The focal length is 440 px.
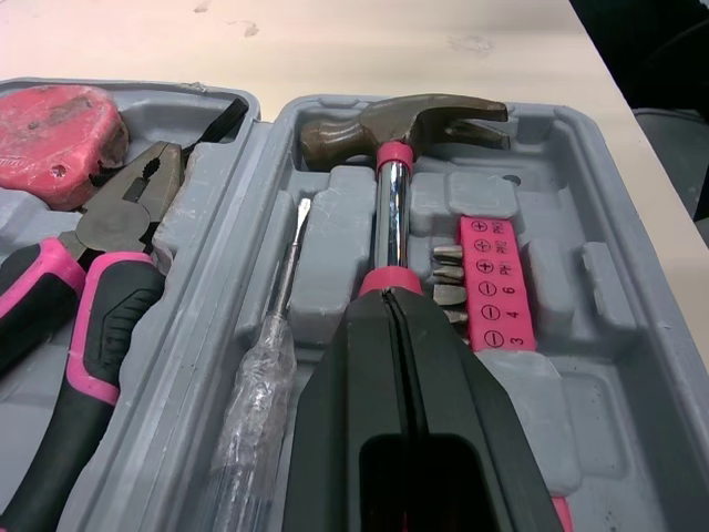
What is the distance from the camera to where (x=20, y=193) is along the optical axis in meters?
0.146

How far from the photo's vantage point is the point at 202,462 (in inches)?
3.75

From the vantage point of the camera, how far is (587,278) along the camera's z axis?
12.4 cm

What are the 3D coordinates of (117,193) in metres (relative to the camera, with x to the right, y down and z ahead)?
(-0.080, -0.026, 0.146)

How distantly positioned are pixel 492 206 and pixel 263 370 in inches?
3.35

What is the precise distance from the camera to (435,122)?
159mm

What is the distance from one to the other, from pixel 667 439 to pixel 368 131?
5.02 inches

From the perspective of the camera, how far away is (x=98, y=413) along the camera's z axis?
10.1cm

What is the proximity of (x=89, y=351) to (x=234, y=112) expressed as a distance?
0.106 m

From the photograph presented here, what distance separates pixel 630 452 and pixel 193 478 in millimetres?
100

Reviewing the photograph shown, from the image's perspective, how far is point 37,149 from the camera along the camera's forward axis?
15.5cm

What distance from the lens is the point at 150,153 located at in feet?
0.521

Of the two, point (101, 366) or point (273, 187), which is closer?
point (101, 366)

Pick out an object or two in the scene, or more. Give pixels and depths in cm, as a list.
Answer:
- chrome hammer shaft (390, 222): 13.4 cm

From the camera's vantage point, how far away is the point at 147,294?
121 mm

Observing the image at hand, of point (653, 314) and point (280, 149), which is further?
point (280, 149)

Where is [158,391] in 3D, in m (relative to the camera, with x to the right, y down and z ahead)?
(-0.046, 0.028, 0.102)

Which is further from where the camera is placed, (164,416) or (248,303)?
(248,303)
